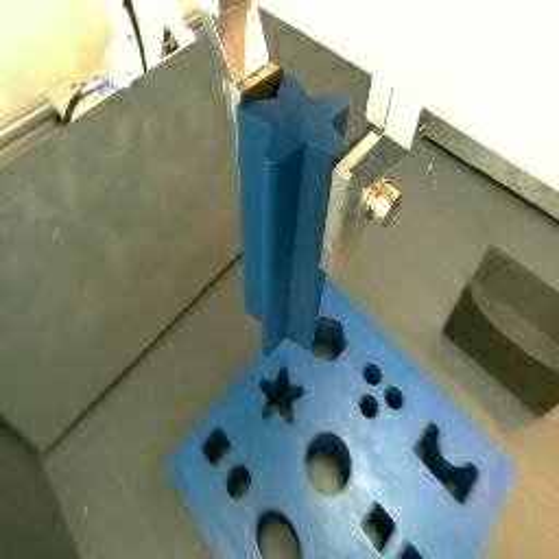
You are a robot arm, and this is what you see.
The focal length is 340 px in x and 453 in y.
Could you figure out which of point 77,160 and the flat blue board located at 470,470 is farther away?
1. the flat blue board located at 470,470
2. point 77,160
2
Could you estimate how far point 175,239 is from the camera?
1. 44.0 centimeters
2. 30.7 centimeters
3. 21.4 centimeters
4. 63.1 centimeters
1
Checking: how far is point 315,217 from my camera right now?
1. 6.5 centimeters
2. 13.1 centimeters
2
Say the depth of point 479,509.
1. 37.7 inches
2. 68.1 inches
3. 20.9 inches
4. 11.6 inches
4
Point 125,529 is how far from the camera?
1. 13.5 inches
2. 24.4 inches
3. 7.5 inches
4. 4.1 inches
1
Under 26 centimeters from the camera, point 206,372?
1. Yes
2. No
2
